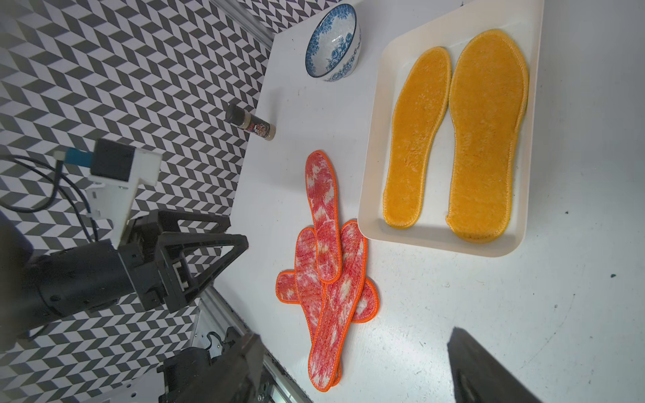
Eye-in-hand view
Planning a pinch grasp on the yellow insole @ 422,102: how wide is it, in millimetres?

58 millimetres

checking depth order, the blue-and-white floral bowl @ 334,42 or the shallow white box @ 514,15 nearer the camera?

The shallow white box

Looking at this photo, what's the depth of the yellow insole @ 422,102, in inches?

12.1 inches

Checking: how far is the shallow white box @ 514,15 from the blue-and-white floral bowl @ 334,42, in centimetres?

28.5 centimetres

